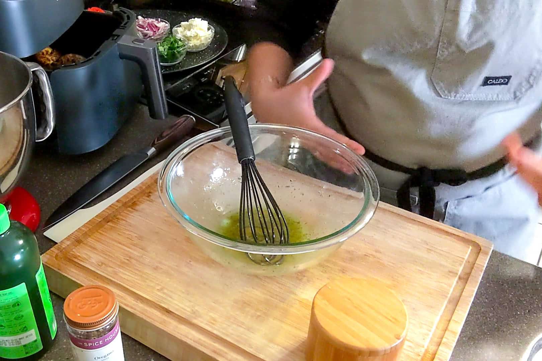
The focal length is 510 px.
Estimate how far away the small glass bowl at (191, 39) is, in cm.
97.5
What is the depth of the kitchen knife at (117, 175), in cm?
65.5
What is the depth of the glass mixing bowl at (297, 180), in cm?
59.2
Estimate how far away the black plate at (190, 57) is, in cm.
100.3
